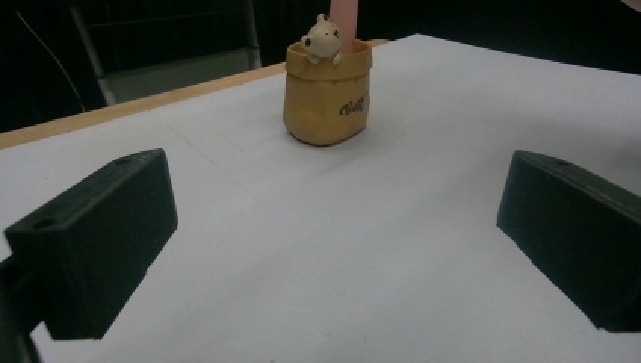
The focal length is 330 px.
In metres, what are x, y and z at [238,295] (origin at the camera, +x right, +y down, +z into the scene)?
(-0.044, 0.060, 0.173)

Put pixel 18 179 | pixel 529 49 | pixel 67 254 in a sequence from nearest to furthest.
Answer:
pixel 67 254 < pixel 18 179 < pixel 529 49

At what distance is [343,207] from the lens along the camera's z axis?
230 mm

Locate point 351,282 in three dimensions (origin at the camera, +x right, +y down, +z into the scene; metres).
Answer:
(0.017, 0.055, 0.180)

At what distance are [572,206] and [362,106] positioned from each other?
0.805 ft

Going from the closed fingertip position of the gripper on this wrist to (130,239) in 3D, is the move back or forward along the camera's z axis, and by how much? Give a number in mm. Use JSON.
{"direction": "back", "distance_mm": 36}

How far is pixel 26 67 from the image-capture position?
1255mm

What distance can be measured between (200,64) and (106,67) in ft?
1.385

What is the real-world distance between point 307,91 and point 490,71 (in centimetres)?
33.2

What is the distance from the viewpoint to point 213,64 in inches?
67.88

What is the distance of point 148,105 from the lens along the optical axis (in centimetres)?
42.8

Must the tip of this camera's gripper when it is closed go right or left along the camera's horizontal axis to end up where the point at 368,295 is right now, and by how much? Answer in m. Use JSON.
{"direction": "right", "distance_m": 0.020}

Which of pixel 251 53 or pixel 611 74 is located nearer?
pixel 611 74

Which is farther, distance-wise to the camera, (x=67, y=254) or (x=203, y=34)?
(x=203, y=34)

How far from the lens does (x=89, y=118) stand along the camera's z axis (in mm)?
390

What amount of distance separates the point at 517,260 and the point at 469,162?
0.107 metres

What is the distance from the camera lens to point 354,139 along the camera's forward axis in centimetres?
30.9

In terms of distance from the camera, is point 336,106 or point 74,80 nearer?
point 336,106

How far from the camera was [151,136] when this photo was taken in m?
0.319

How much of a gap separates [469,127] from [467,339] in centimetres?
23.1

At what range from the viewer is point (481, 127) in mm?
328

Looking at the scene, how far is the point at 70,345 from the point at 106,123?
0.264 meters

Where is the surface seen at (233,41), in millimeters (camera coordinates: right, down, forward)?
(-464, -745, 1733)

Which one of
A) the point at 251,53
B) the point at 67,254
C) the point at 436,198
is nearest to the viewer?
the point at 67,254

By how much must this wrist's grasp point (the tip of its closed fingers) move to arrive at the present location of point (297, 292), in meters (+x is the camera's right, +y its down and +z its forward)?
(-0.017, 0.063, 0.066)

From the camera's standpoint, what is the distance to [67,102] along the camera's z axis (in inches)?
54.19

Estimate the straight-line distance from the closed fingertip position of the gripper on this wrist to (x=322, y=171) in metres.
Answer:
0.160
